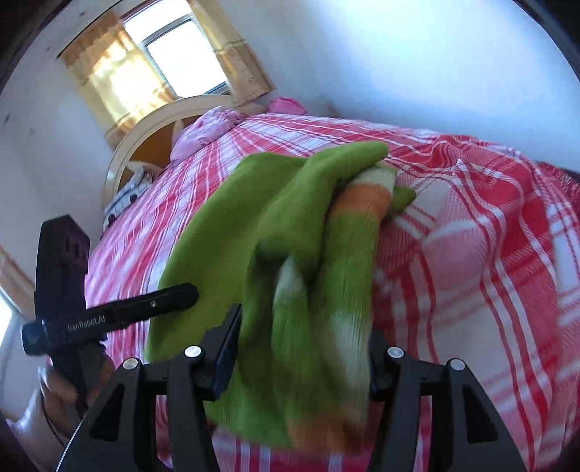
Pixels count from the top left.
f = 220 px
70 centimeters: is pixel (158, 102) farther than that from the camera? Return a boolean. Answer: True
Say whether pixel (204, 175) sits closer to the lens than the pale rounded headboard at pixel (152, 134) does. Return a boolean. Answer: True
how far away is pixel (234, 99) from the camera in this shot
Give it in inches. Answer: Pixel (234, 99) sits about 60 inches away.
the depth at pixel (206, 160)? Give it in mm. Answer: It's roughly 858 millimeters from the lens.
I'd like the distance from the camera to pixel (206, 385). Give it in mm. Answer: That's 64 millimeters.
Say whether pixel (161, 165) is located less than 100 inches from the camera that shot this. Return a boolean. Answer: True
